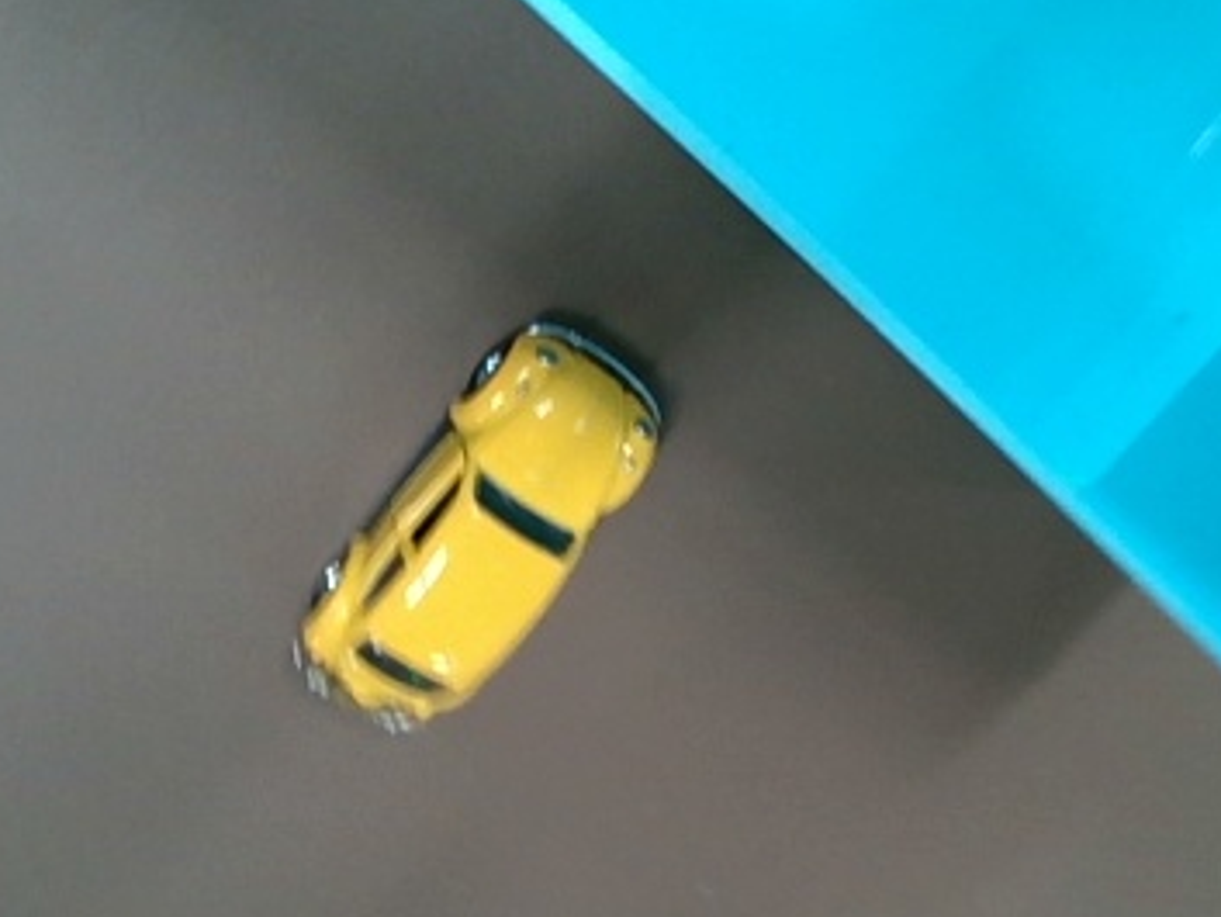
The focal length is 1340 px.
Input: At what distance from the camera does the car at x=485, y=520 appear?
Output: 0.325 meters
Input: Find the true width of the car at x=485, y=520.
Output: 0.047 meters
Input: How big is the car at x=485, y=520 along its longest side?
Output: 0.112 meters
